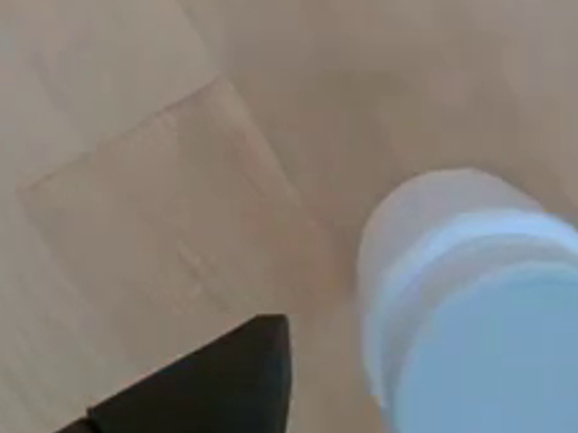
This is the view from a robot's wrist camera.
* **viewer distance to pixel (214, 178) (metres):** 0.171
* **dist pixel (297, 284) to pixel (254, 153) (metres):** 0.029
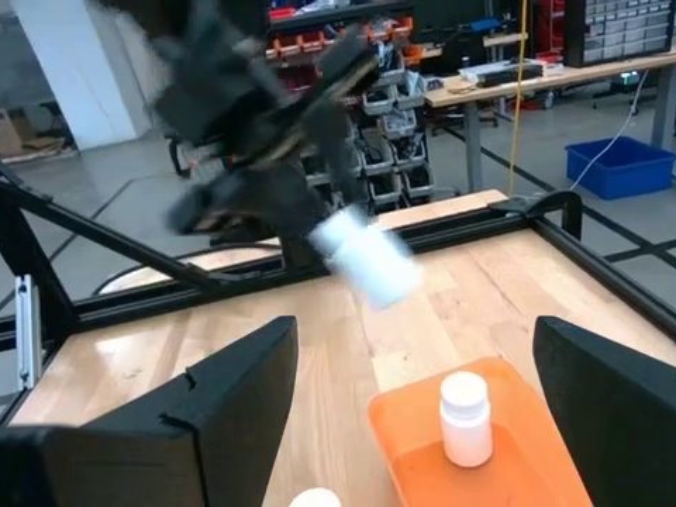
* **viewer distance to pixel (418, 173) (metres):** 2.507
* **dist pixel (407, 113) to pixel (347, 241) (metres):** 2.106
